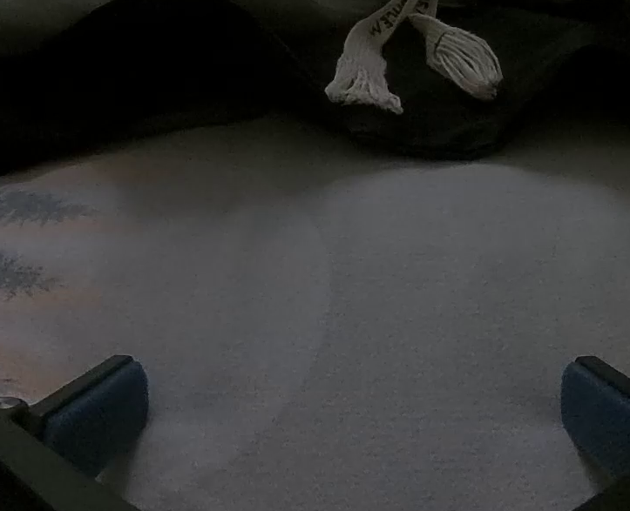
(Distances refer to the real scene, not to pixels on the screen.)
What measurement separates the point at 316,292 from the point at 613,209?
0.340 feet

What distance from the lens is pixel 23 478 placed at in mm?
78

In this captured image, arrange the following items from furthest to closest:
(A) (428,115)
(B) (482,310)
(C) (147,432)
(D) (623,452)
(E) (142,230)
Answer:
(A) (428,115)
(E) (142,230)
(B) (482,310)
(C) (147,432)
(D) (623,452)

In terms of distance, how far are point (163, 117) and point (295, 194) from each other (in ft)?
0.24

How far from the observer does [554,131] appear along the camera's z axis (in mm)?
242

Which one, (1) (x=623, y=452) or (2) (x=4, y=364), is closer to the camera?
(1) (x=623, y=452)

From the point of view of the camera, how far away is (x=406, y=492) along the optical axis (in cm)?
12.1

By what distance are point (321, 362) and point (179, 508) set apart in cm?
4.9

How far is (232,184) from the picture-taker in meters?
0.21

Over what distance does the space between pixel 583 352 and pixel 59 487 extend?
12.1cm

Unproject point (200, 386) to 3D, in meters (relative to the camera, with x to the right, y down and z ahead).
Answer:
(-0.026, 0.030, 0.145)

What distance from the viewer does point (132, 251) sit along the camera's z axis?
0.19 meters

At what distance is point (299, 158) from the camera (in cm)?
22.6

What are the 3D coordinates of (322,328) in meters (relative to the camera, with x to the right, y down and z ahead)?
(0.002, 0.018, 0.159)

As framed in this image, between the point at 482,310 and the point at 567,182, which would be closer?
the point at 482,310

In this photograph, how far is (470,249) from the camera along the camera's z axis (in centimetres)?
18.2

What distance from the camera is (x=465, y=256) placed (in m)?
0.18

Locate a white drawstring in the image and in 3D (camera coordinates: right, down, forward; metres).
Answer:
(464,60), at (0.061, -0.080, 0.253)
